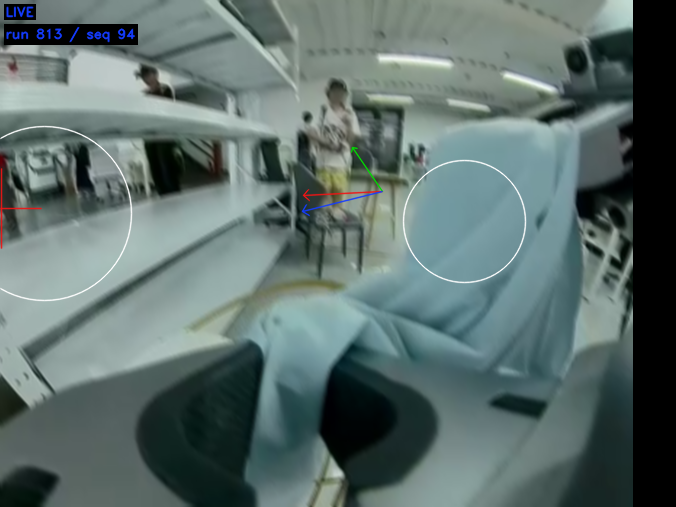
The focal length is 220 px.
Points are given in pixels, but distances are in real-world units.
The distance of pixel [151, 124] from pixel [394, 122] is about 21 ft.
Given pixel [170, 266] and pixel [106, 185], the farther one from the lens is pixel [106, 185].
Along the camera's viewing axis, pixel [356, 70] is 14 ft out.
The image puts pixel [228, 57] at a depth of 3 ft.
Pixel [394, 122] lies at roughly 18 ft from the camera.
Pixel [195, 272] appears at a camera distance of 4 ft.
